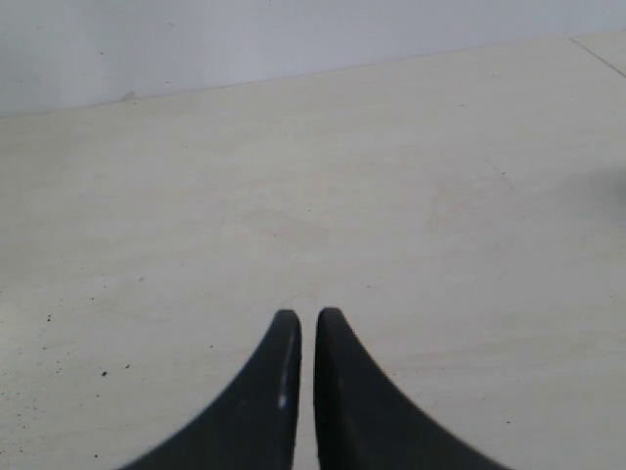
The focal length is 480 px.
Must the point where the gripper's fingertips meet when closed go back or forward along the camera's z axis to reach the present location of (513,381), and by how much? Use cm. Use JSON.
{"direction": "forward", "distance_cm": 15.9}

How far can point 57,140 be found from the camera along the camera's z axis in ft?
2.013

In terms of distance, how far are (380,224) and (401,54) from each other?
0.353m

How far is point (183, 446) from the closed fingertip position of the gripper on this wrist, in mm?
60

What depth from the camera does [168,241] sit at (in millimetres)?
421

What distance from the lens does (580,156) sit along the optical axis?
442 millimetres

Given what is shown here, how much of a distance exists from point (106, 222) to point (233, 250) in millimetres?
141

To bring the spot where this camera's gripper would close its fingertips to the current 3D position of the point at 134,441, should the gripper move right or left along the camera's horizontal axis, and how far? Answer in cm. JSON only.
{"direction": "left", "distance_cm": 10.2}

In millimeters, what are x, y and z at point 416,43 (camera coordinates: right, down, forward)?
(141, -228, 656)

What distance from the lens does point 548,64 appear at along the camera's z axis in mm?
601

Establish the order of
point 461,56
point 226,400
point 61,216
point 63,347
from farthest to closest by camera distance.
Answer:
1. point 461,56
2. point 61,216
3. point 63,347
4. point 226,400

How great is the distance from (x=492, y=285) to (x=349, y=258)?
10.4 centimetres

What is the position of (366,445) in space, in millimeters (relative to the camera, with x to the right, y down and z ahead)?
(7, 31, 65)

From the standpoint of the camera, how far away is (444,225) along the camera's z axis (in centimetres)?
39.0

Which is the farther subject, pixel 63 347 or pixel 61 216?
pixel 61 216

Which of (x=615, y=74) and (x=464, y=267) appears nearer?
(x=464, y=267)

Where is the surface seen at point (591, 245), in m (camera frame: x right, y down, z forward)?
(0.203, 0.024, 0.354)

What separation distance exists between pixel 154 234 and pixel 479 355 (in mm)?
288

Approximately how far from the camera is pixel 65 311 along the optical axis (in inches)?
14.61

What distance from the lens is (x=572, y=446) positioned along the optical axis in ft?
0.810

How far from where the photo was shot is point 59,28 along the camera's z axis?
61.3 centimetres

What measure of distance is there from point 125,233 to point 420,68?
429mm

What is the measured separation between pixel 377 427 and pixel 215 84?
25.76 inches

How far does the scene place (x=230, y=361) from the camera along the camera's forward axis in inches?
12.37

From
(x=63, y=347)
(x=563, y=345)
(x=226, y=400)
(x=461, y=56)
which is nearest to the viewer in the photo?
(x=226, y=400)

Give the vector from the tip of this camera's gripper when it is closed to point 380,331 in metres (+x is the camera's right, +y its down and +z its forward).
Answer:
(0.045, 0.046, 0.197)
